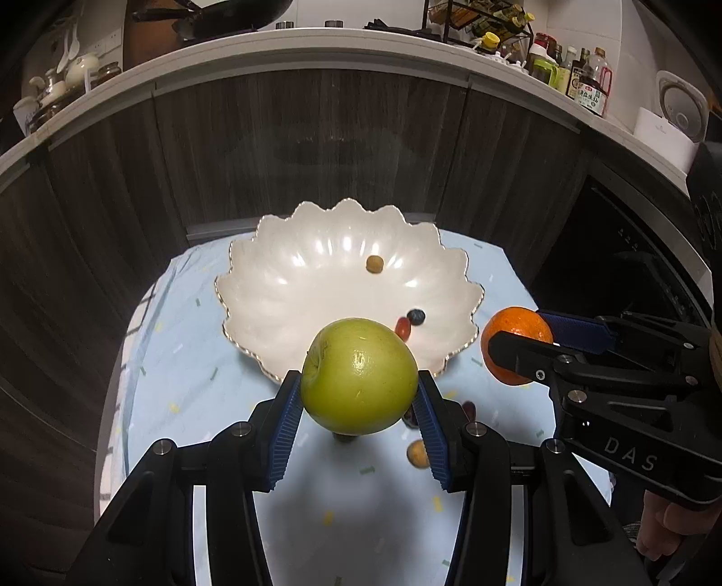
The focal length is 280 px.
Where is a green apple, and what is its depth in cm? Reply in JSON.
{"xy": [358, 375], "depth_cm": 9.2}
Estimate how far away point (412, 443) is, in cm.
22.5
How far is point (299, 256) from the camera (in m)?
0.36
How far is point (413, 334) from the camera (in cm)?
31.1
